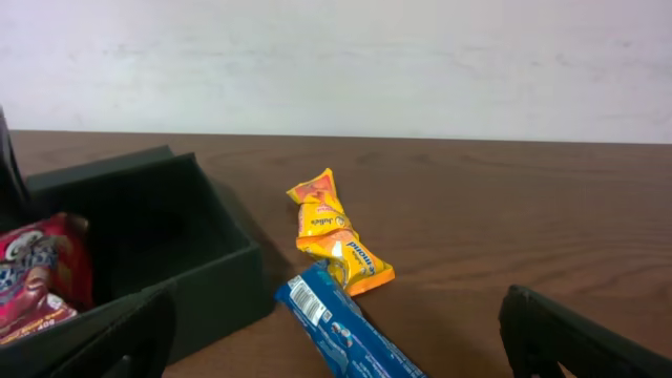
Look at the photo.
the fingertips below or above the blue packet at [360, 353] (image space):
above
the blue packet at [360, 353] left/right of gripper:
right
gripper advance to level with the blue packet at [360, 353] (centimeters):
8.3
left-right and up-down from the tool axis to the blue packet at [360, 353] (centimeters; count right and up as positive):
[1.7, -11.6]
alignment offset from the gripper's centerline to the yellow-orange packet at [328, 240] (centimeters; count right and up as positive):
[-0.6, -10.7]
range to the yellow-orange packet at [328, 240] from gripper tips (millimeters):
225
